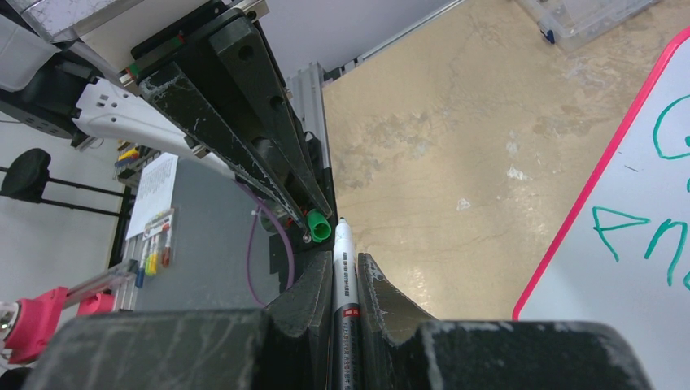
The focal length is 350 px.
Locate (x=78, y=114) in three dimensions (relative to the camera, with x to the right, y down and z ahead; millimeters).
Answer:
(-320, -100, 410)

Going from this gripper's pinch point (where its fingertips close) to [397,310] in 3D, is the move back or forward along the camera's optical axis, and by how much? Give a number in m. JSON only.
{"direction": "back", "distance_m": 0.064}

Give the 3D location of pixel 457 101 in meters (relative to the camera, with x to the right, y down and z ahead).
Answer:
(0.150, -0.138, 0.497)

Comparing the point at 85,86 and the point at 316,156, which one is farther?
the point at 316,156

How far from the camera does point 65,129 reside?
41.7cm

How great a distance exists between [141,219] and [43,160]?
1.712m

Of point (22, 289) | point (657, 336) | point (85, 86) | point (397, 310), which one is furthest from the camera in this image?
point (22, 289)

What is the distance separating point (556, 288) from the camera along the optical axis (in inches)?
11.71

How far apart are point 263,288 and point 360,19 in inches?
19.60

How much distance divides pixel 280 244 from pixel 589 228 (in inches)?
16.55

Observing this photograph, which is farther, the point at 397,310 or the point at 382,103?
the point at 382,103

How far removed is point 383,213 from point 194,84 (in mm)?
348

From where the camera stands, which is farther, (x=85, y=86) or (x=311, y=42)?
(x=311, y=42)

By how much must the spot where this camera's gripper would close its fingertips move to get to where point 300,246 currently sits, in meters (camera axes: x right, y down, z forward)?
(-0.075, 0.045, 0.388)

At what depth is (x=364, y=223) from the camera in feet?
1.653

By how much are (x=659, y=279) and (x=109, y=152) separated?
3.117 m

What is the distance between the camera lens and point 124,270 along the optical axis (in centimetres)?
74.5

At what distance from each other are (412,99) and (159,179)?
2.149 ft

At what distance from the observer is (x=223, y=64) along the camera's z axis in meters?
0.176

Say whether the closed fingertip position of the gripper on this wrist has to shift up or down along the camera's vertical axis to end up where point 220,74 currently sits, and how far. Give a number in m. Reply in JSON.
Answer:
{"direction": "up", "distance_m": 0.091}

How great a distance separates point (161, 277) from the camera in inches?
27.87

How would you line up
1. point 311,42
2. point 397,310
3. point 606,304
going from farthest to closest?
1. point 311,42
2. point 606,304
3. point 397,310

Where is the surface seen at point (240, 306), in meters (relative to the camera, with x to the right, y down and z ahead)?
(-0.176, 0.170, 0.560)

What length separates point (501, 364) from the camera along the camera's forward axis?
3.2 centimetres

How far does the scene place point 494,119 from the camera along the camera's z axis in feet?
1.493

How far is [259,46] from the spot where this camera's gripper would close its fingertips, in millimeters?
111

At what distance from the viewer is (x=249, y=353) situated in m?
0.038
